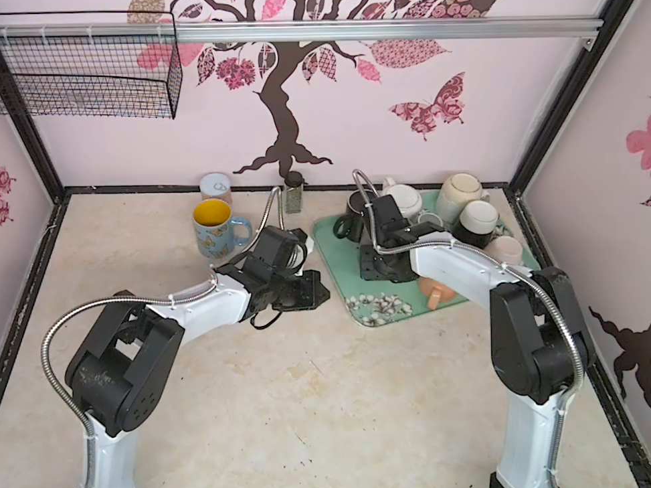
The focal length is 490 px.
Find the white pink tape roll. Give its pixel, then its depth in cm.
(214, 185), 115.9 cm
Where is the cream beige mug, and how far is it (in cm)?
(458, 189), 110.6 cm
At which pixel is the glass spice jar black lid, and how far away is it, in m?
(294, 181), 1.129 m
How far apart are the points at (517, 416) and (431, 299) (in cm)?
39.2
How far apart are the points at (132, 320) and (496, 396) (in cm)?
70.2
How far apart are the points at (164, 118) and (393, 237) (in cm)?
46.9
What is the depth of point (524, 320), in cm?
53.5
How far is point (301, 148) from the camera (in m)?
1.203
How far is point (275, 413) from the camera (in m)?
0.876
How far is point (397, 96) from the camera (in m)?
1.092
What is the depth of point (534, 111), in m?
1.149
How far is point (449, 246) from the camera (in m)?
0.671
